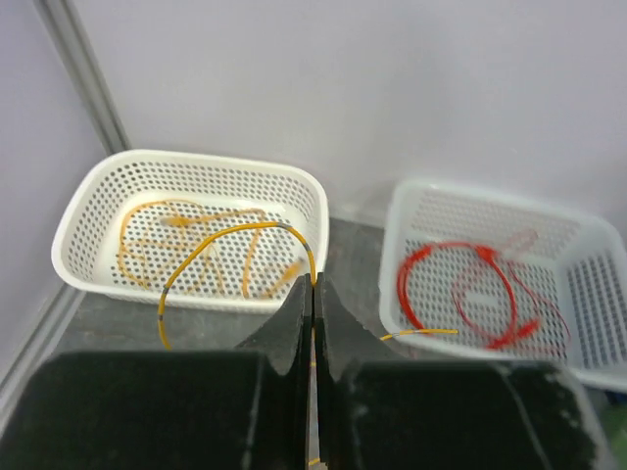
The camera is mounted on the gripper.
[request] Which of pixel x=482, y=210 and pixel x=491, y=120 is the camera farther from?
(1) pixel x=482, y=210
(2) pixel x=491, y=120
[reply] (1) pixel x=482, y=210
[request] Is pixel x=464, y=259 more than 29 centimeters from where the picture was taken?
(1) Yes
(2) No
[reply] (1) Yes
[request] How much farther into the scene does pixel x=344, y=189 lie than pixel x=104, y=291?
(1) 42 centimeters
(2) 19 centimeters
[reply] (2) 19 centimeters
[request] Could you work out the distance between pixel x=104, y=291 and pixel x=575, y=198?
(1) 67 centimeters
(2) 120 centimeters
[reply] (1) 67 centimeters
[request] what depth is pixel x=373, y=296 at
(1) 60 centimeters
(2) 31 centimeters
(3) 16 centimeters
[reply] (1) 60 centimeters
[request] how far away is pixel x=575, y=198 from the camera in this shot
(1) 38 centimeters
(2) 57 centimeters
[reply] (2) 57 centimeters
